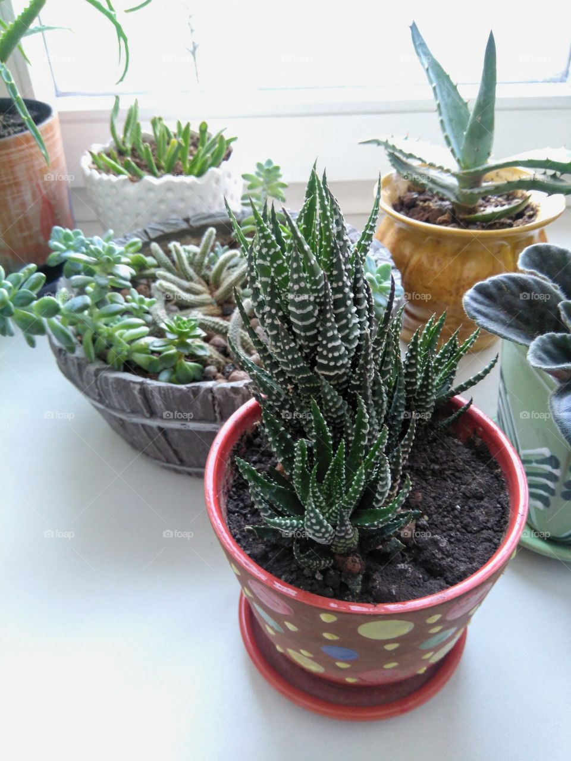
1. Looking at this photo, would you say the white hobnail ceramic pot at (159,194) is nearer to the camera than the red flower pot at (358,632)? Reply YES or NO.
NO
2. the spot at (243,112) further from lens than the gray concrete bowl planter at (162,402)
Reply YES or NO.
YES
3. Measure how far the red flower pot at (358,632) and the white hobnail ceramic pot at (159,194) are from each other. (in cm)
39.7 centimetres
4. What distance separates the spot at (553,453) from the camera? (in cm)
49.0 centimetres
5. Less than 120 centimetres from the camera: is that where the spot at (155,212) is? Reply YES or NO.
YES
